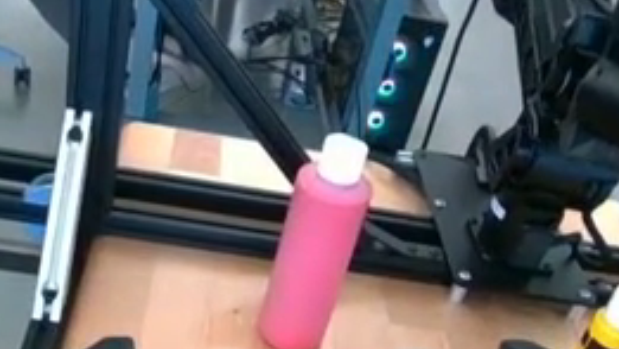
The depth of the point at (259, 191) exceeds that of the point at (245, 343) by 0.140 metres.
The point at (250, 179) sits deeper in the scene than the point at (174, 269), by 0.134 metres.
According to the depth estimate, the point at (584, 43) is 0.547 metres from the camera.
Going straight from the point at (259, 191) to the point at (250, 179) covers 0.048 metres.
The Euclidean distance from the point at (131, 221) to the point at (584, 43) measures 0.358 metres.
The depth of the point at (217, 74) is 0.546 metres.
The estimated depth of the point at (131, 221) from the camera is 0.613 metres.
